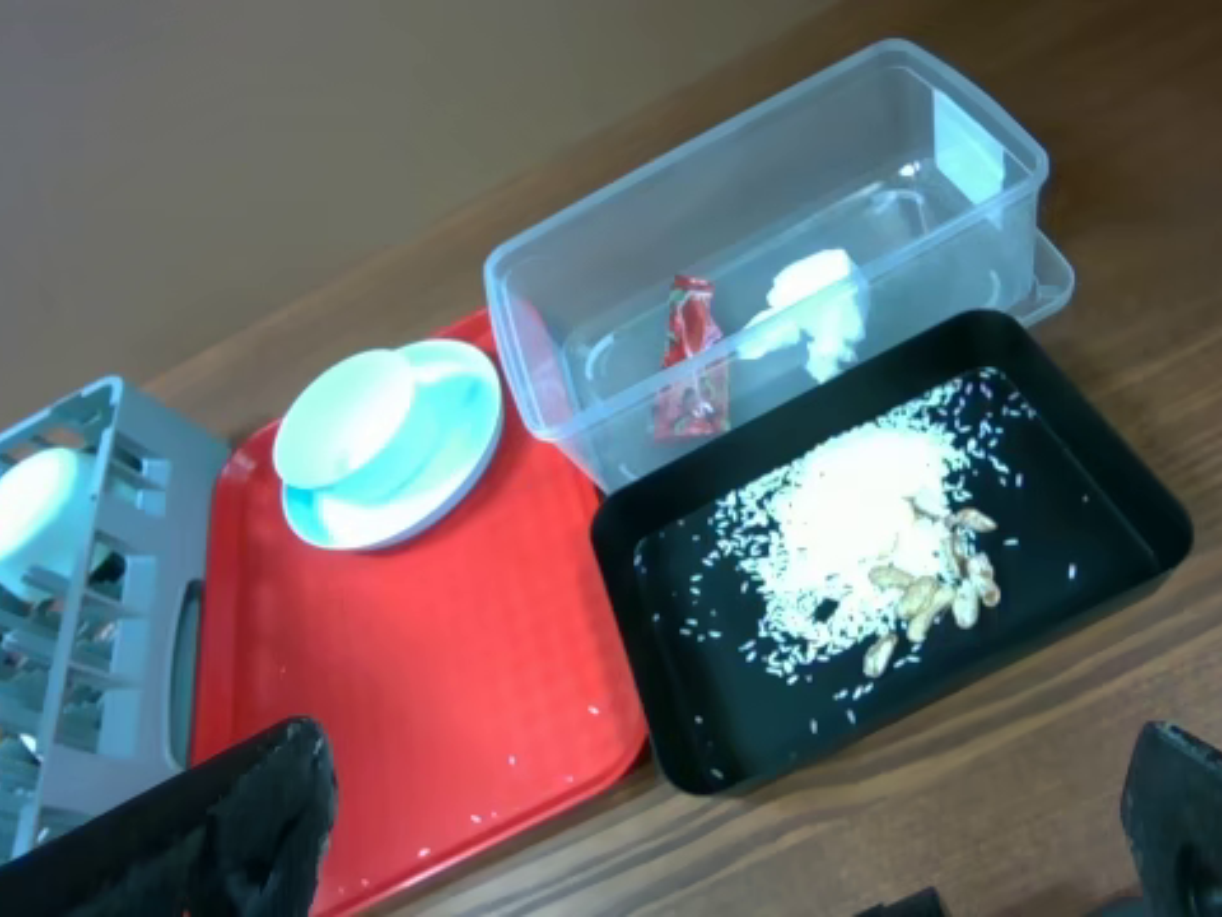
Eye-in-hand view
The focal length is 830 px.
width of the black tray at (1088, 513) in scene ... 18.1 cm
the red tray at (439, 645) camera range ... 50.7 cm
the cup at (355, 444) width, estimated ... 10.6 cm
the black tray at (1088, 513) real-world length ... 26.9 cm
